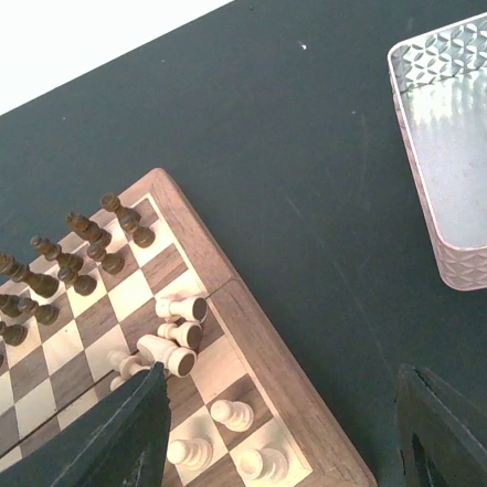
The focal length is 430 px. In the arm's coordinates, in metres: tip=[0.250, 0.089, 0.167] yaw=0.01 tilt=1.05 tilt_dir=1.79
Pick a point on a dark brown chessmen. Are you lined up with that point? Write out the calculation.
Dark brown chessmen: pixel (2, 263)
Spot straight below the gripper: (383, 460)
Offset right in the picture ≈ -0.238 m
Offset up in the picture ≈ 0.122 m
Picture right, in the arm's axes = (cos(yaw), sin(yaw)) = (cos(0.01), sin(0.01)) = (1.000, 0.010)
Picture up, in the arm's axes = (-sin(yaw), cos(yaw)) = (-0.010, 1.000)
Move = offset right · picture right + offset up · picture up = -0.238 · (1.000, 0.010) + 0.122 · (-0.010, 1.000) = (-0.239, 0.120) m
New position = tip + move = (0.250, 0.089) + (-0.239, 0.120) = (0.011, 0.209) m
Length of the move = √((-0.239)² + 0.120²) = 0.267 m
Lined up (within 0.02 m)? 0.267 ≥ 0.02, so no
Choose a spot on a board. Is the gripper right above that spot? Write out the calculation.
Board: pixel (51, 378)
Spot straight below the gripper: (383, 460)
Offset right in the picture ≈ -0.215 m
Offset up in the picture ≈ 0.053 m
Picture right, in the arm's axes = (cos(yaw), sin(yaw)) = (cos(0.01), sin(0.01)) = (1.000, 0.010)
Picture up, in the arm's axes = (-sin(yaw), cos(yaw)) = (-0.010, 1.000)
Move = offset right · picture right + offset up · picture up = -0.215 · (1.000, 0.010) + 0.053 · (-0.010, 1.000) = (-0.216, 0.051) m
New position = tip + move = (0.250, 0.089) + (-0.216, 0.051) = (0.034, 0.140) m
Length of the move = √((-0.216)² + 0.051²) = 0.222 m
Lined up (within 0.02 m)? 0.222 ≥ 0.02, so no
